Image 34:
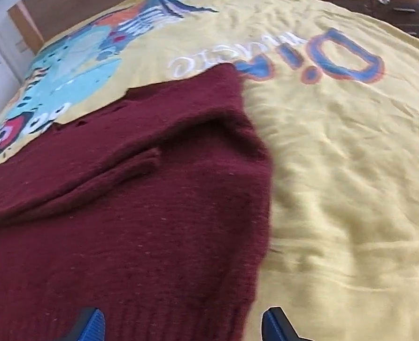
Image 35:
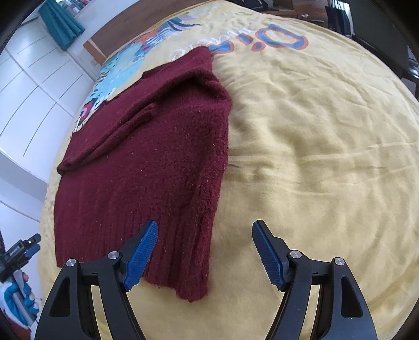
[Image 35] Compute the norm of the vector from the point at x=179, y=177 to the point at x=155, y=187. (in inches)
1.2
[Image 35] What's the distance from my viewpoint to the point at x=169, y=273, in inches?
5.0
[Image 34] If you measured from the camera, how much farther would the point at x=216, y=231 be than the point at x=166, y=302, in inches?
1.2
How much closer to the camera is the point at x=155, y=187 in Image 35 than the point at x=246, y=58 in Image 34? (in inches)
12.4
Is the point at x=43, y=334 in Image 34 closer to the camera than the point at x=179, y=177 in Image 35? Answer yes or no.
no
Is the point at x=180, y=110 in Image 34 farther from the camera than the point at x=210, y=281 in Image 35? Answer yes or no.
yes
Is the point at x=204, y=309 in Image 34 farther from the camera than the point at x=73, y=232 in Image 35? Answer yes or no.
no
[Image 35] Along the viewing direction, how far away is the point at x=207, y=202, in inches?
4.9
